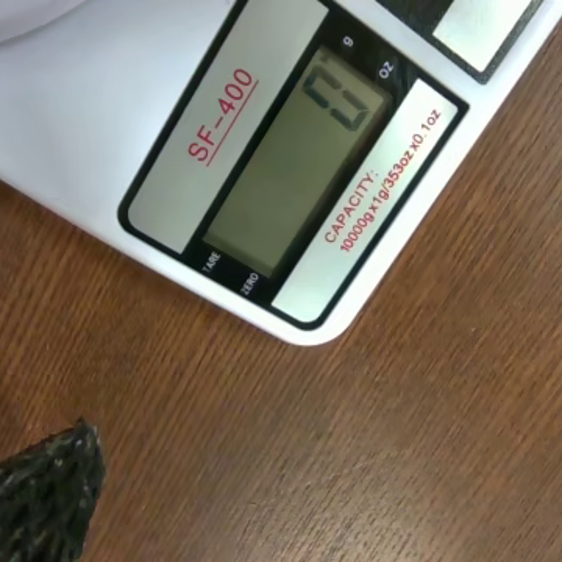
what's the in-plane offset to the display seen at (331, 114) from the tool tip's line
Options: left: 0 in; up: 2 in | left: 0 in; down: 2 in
left: 0 in; up: 2 in
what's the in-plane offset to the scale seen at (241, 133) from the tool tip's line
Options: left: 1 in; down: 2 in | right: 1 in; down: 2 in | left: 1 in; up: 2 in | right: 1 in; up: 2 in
left: 1 in; up: 2 in
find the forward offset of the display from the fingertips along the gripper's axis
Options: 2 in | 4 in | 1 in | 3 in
2 in
